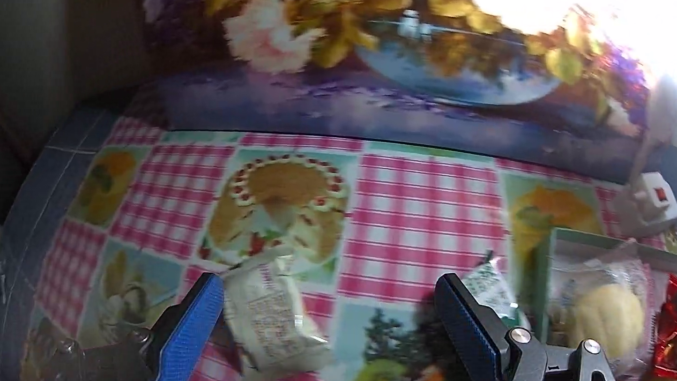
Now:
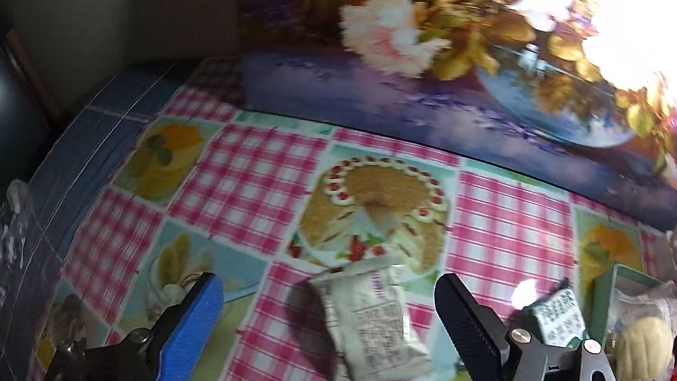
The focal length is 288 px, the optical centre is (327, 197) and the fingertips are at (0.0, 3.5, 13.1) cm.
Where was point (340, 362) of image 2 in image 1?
[242, 353]
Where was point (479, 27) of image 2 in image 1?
[350, 7]
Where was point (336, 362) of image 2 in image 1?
[239, 353]
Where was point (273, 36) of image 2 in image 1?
[176, 59]
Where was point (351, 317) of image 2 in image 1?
[246, 309]
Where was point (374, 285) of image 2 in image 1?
[263, 277]
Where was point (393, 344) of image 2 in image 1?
[285, 333]
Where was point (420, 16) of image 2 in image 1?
[291, 12]
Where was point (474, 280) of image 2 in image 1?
[378, 264]
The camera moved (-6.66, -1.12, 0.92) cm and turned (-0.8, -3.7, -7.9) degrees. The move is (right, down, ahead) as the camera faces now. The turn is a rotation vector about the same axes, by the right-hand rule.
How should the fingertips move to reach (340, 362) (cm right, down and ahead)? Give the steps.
Match in image 1: (242, 353)
Lens distortion: too large to triangulate
Estimated depth ≈ 15.8 cm
Right of the camera ≈ 0.8 cm
Down from the camera ≈ 10.3 cm
From the fingertips = (right, down, depth) − fingertips = (0.8, 10.3, 15.8) − (0.0, 3.5, 13.1) = (0.8, 6.8, 2.7) cm
Between the fingers? no
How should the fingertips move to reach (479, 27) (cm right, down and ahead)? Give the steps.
Match in image 1: (350, 7)
Lens distortion: too large to triangulate
Estimated depth ≈ 16.6 cm
Right of the camera ≈ 11.4 cm
Down from the camera ≈ -12.8 cm
From the fingertips = (right, down, depth) − fingertips = (11.4, -12.8, 16.6) − (0.0, 3.5, 13.1) = (11.4, -16.3, 3.5) cm
Between the fingers? no
